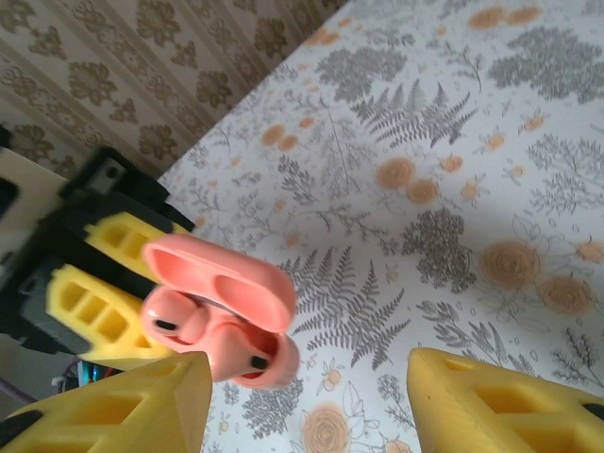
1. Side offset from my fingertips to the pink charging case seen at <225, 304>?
Roughly 2.7 cm left.
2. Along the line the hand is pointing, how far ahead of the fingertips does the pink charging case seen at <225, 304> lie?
3.0 cm ahead.
